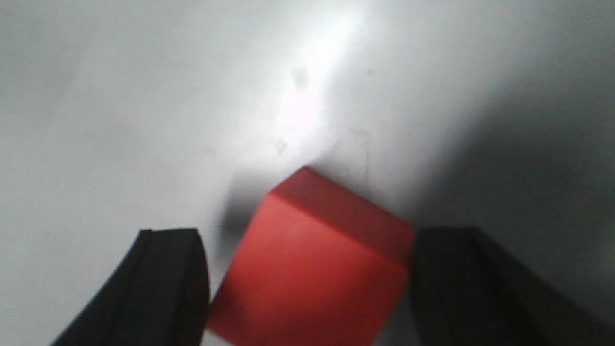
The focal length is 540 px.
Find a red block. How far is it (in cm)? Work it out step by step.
Position in the image: (312, 297)
Edge pixels: (240, 240), (384, 323)
Size in the image = sqrt((384 - 240)^2 + (323 - 240)^2) = 166 px
Physical size ≈ 3.4 cm
Distance from the camera = focal length * physical size / size in the image = 540 * 3.4 / 166 = 11.1 cm
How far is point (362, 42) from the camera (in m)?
0.14
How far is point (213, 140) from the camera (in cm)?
15.6
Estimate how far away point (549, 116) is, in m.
0.14
